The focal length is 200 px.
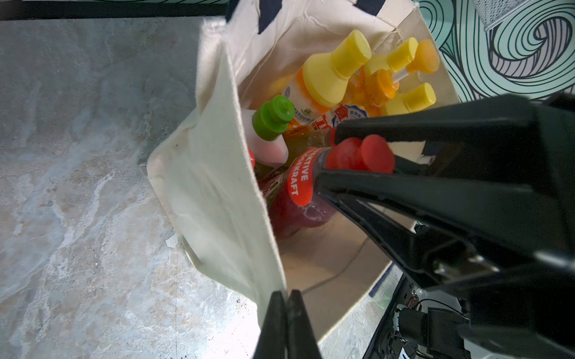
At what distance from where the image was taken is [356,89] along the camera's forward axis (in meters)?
0.25

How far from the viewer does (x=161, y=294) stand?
26.1 cm

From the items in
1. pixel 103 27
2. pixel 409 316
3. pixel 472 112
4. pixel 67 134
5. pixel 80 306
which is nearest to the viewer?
pixel 472 112

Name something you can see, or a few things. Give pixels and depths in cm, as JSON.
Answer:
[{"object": "amber pump bottle", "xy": [381, 83], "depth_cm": 23.8}, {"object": "red dish soap bottle", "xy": [299, 214], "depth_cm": 16.9}]

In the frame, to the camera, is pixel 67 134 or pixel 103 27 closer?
pixel 67 134

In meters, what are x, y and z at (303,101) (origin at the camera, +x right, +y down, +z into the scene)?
(0.023, -0.090, 0.236)

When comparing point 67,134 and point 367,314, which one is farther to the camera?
point 367,314

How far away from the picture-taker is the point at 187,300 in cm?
27.4

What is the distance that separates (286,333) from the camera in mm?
74

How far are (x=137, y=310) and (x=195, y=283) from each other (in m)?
0.07

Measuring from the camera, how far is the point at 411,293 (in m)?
0.53

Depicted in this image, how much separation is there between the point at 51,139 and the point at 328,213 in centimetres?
32.5

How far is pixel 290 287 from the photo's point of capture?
144mm

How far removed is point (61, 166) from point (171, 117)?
139 mm

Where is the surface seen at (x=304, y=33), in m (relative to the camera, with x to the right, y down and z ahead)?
(0.023, -0.154, 0.221)

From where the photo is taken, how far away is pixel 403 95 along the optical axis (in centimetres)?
27.2

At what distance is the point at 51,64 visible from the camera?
25.0cm

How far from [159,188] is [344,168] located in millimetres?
255
